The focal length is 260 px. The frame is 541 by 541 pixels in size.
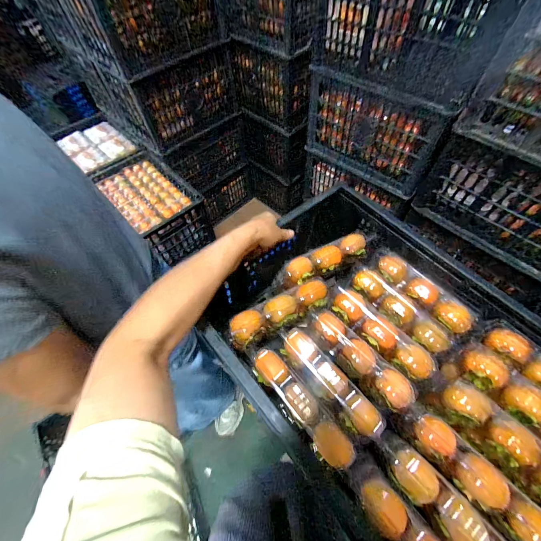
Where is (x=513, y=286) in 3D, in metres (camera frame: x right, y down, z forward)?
(0.769, 0.051, 0.825)

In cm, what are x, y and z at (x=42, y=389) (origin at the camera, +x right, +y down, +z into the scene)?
(-27.1, 14.1, 30.9)

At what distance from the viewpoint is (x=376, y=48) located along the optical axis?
0.699 m

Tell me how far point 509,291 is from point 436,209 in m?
0.348

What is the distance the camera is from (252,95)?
1.187 m

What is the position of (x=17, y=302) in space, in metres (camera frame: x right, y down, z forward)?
(-0.240, 0.031, 0.247)

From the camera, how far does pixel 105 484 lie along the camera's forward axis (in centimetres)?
15.2

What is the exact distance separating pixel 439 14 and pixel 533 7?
16.6 cm

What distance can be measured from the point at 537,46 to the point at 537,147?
20.1 cm

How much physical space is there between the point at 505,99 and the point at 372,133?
345 millimetres

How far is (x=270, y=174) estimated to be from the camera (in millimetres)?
1448

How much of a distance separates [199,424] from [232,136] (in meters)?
1.367

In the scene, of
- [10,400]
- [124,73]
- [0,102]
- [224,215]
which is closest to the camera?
[10,400]

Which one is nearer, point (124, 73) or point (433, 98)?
point (433, 98)

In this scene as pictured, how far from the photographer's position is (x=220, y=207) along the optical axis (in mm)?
1622

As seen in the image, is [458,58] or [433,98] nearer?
[458,58]

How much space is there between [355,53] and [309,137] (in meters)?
0.334

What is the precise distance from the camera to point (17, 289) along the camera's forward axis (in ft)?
0.804

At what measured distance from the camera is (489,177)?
0.710 metres

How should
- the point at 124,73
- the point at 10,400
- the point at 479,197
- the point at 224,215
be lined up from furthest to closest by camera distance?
the point at 224,215 > the point at 124,73 > the point at 479,197 > the point at 10,400

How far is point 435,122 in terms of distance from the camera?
71.6cm

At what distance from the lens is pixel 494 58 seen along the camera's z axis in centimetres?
56.7

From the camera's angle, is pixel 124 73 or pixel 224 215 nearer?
pixel 124 73
